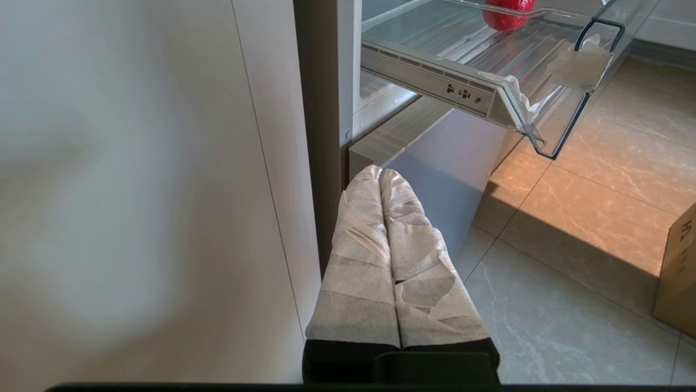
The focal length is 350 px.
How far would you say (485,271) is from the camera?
124.2cm

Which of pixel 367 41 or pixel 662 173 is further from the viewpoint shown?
pixel 662 173

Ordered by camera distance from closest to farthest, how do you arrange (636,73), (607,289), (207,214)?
(207,214) < (607,289) < (636,73)

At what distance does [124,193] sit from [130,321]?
132 millimetres

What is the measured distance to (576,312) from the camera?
113.9 cm

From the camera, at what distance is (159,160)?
0.268m

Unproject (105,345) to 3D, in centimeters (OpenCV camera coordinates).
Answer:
(-21.1, 12.6, 30.5)

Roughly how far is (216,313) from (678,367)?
132.5cm

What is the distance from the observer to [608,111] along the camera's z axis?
189.5 cm

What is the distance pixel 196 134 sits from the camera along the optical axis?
0.936 ft

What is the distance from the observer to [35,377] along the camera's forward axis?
0.871 feet

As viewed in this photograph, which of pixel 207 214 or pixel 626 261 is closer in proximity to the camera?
pixel 207 214

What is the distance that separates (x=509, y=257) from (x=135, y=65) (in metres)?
1.312

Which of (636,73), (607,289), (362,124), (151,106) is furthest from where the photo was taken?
(636,73)

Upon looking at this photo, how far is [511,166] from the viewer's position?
5.274 feet

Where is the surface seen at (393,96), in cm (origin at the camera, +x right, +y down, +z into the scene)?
(6.5, -14.9, 50.3)

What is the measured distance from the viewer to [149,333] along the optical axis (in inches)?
13.43

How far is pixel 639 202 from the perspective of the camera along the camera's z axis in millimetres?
1456

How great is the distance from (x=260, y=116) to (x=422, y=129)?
0.246 metres

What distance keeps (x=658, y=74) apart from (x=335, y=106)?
8.798ft

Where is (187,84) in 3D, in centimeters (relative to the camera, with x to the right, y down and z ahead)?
(-11.9, -8.7, 25.9)

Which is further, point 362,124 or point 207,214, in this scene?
point 362,124

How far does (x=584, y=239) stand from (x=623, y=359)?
17.48 inches
